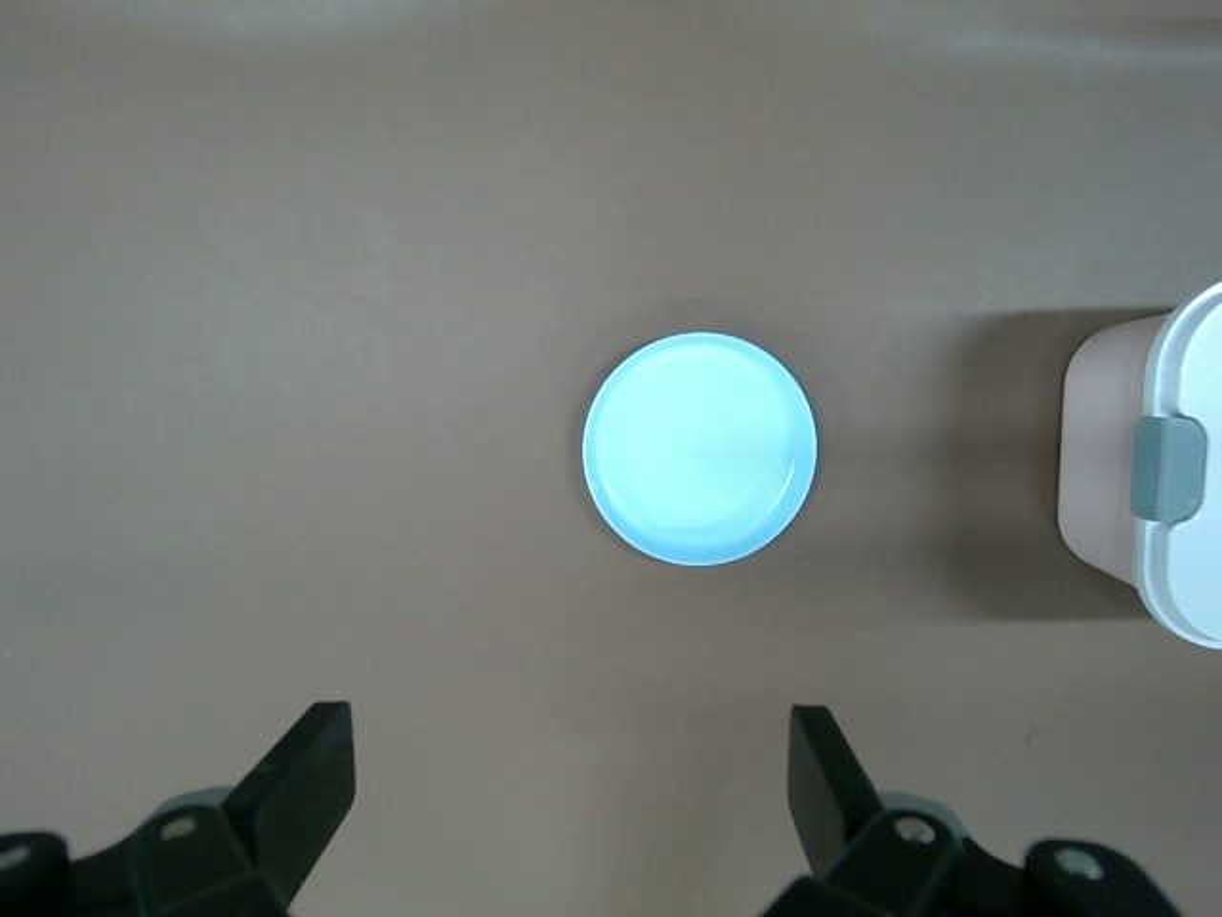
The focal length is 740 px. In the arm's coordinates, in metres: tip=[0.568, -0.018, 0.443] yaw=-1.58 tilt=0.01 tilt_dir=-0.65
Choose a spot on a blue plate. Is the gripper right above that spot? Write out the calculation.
Blue plate: pixel (699, 449)
Where the gripper would land: (602, 500)
Error right in the image ≈ 0.080 m
Error up in the image ≈ 0.039 m
Image right, in the arm's axes = (cos(yaw), sin(yaw)) = (cos(-1.58), sin(-1.58)) = (-0.009, -1.000)
Image up, in the arm's axes = (-sin(yaw), cos(yaw)) = (1.000, -0.009)
Move = error right × image right + error up × image up = 0.080 × (-0.009, -1.000) + 0.039 × (1.000, -0.009) = (0.038, -0.080) m
Target = tip + move = (0.568, -0.018) + (0.038, -0.080) = (0.606, -0.098) m
Distance to move = √(0.038² + (-0.080)²) = 0.089 m
Lined up (within 0.02 m)? 0.089 ≥ 0.02, so no
